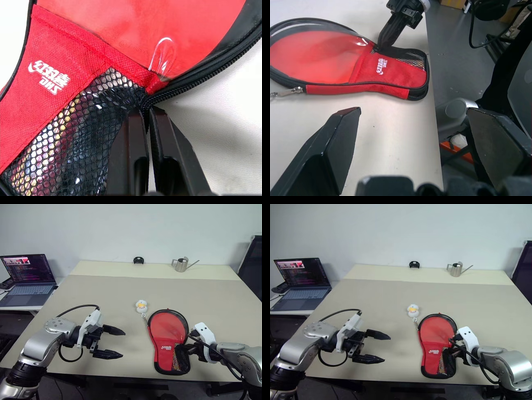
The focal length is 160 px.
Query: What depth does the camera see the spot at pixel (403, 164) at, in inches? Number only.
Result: 7.7
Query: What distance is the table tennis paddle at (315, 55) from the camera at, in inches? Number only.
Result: 9.9
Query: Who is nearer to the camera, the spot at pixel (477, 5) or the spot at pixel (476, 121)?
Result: spot at pixel (476, 121)
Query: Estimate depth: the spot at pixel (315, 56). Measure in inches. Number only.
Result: 9.9
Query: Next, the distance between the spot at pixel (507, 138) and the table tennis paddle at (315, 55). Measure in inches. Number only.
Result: 10.8
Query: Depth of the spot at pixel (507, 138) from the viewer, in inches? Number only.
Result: 2.6
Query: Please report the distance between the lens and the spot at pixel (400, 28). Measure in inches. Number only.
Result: 10.8
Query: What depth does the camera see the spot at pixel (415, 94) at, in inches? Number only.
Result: 9.9
